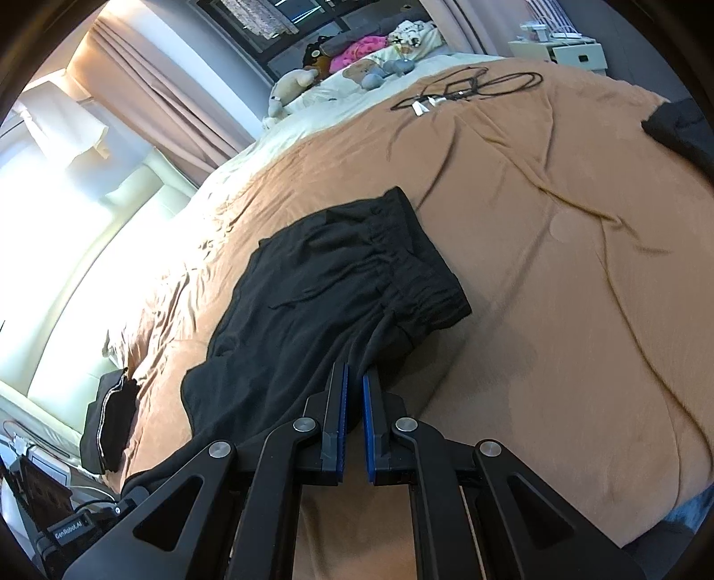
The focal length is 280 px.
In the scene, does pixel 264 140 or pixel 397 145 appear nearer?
pixel 397 145

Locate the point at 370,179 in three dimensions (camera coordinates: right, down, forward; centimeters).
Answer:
(2.1, -21.1, 46.5)

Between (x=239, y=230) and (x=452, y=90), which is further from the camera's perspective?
(x=239, y=230)

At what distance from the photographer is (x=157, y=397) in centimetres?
48.9

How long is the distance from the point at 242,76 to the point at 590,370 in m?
2.232

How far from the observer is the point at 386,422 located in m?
0.086

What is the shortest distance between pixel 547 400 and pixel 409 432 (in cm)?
13.6

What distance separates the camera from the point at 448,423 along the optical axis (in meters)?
0.182

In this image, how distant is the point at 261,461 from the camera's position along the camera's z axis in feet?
0.210

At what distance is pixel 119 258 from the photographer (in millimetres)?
1027

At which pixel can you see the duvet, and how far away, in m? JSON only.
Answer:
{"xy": [557, 267], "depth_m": 0.197}

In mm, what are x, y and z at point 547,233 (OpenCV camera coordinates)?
(180, -63, 220)

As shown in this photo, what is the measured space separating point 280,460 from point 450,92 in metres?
0.773

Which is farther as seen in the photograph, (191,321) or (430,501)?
(191,321)

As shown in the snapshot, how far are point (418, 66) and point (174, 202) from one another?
5.327 feet

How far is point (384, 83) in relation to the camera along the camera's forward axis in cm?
106.5

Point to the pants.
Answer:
[321,285]

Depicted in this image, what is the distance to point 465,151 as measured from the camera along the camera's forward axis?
36.7 cm

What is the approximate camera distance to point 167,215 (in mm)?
1382
